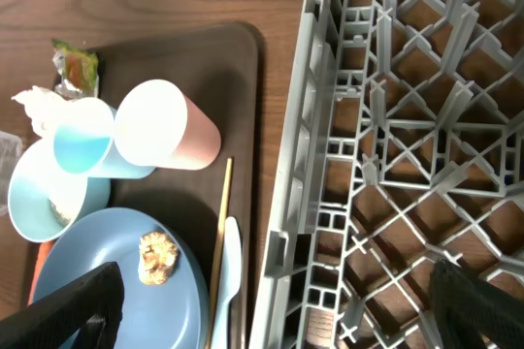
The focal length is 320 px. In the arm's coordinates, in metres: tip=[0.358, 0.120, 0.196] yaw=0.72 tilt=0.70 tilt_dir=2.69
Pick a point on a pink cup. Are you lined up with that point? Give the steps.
Pink cup: pixel (151, 135)
Spot straight below the gripper: (348, 257)
Gap right in the picture ≈ -0.180 m
Gap up in the picture ≈ 0.114 m
Picture right, in the arm's axes = (cos(yaw), sin(yaw)) = (cos(0.72), sin(0.72)) = (0.752, 0.659)
Picture up, in the arm's axes = (-sin(yaw), cos(yaw)) = (-0.659, 0.752)
Move = gap right × picture right + gap up × picture up = -0.180 × (0.752, 0.659) + 0.114 × (-0.659, 0.752) = (-0.210, -0.033) m
New position = tip + move = (0.358, 0.120) + (-0.210, -0.033) = (0.148, 0.087) m
Distance to move = √((-0.210)² + (-0.033)²) = 0.213 m
Lined up (within 0.02 m)? 0.213 ≥ 0.02, so no
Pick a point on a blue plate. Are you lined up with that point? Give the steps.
Blue plate: pixel (164, 308)
Spot straight below the gripper: (348, 257)
Gap right in the picture ≈ -0.192 m
Gap up in the picture ≈ -0.057 m
Picture right, in the arm's axes = (cos(yaw), sin(yaw)) = (cos(0.72), sin(0.72)) = (0.752, 0.659)
Picture up, in the arm's axes = (-sin(yaw), cos(yaw)) = (-0.659, 0.752)
Move = gap right × picture right + gap up × picture up = -0.192 × (0.752, 0.659) + (-0.057) × (-0.659, 0.752) = (-0.107, -0.169) m
New position = tip + move = (0.358, 0.120) + (-0.107, -0.169) = (0.251, -0.049) m
Distance to move = √((-0.107)² + (-0.169)²) = 0.200 m
Lined up (within 0.02 m)? 0.200 ≥ 0.02, so no
